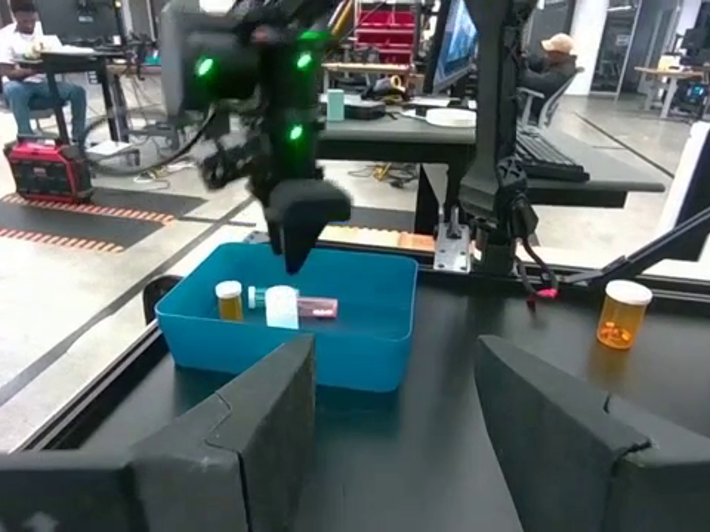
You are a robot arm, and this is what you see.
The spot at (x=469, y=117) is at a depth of 106.1 cm.
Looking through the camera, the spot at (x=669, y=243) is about 59.3 cm away.
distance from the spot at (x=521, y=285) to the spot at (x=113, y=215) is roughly 299.2 cm
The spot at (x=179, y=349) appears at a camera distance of 47.7 cm.
